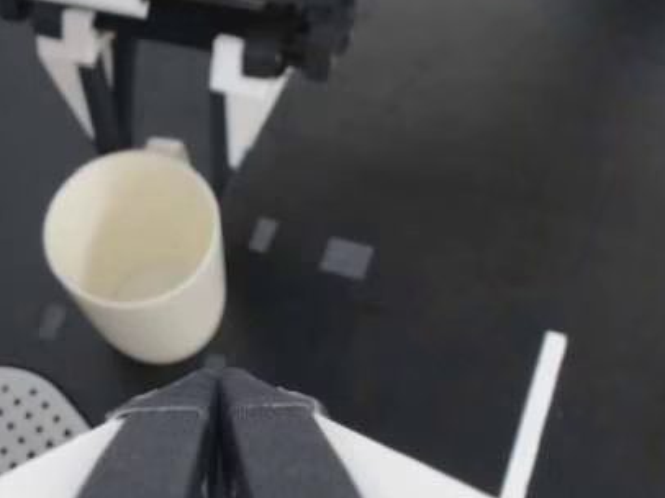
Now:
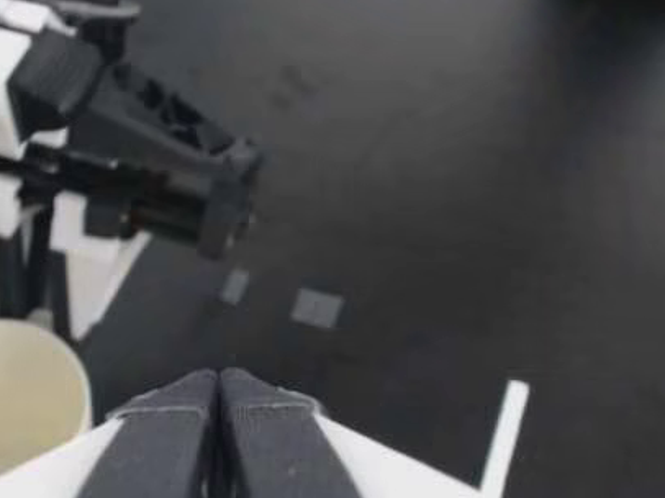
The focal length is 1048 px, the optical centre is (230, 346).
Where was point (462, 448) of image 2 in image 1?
[496, 406]
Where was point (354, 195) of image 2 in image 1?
[387, 139]
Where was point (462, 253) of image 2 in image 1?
[499, 199]
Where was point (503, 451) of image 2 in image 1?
[539, 406]
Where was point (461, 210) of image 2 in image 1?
[498, 154]
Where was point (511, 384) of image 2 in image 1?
[549, 335]
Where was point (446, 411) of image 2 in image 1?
[480, 365]
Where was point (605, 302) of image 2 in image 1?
[648, 250]
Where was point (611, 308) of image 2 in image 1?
[655, 257]
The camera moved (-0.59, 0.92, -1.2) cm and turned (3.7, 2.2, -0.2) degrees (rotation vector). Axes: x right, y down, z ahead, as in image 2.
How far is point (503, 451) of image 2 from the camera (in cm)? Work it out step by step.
In image 1: (539, 406)
Lens distortion: small
Corrected for the turn = (539, 406) rotated by (-3.7, -2.2, 0.2) degrees = (497, 474)
Shift in y = 474 - 451 = 23 px
Pixels from centre = 474 - 346 = 128 px
Depth = (focal length * move down - pixels from centre * move ahead) / shift = (1048 * 0.92 - 128 * (-1.2)) / 23 = (964.16 - (-153.6)) / 23 = 1117.76 / 23 = 48.6 cm
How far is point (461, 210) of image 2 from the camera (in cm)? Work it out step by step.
In image 1: (498, 154)
Lens distortion: small
Corrected for the turn = (498, 154) rotated by (-3.7, -2.2, 0.2) degrees = (454, 225)
Shift in y = 225 - 210 = 15 px
Pixels from centre = 225 - 346 = -121 px
Depth = (focal length * move down - pixels from centre * move ahead) / shift = (1048 * 0.92 - (-121) * (-1.2)) / 15 = (964.16 - 145.2) / 15 = 818.96 / 15 = 54.6 cm
